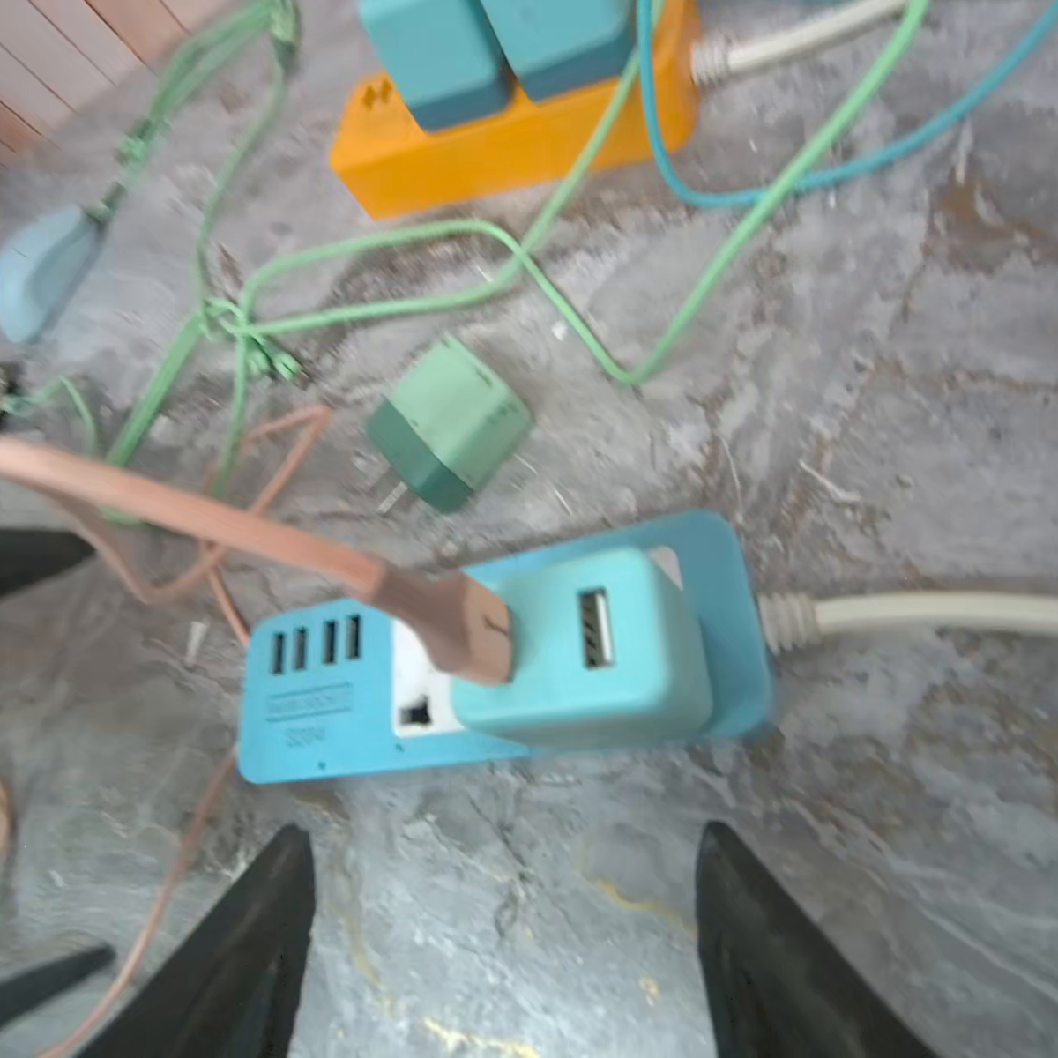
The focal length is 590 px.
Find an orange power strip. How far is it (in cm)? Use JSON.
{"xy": [409, 170], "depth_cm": 25.7}
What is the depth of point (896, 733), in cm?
13.9
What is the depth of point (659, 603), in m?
0.102
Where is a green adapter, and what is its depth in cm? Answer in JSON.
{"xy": [450, 424], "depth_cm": 19.6}
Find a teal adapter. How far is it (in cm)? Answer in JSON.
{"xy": [608, 685], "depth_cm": 9.9}
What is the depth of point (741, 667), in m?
0.132
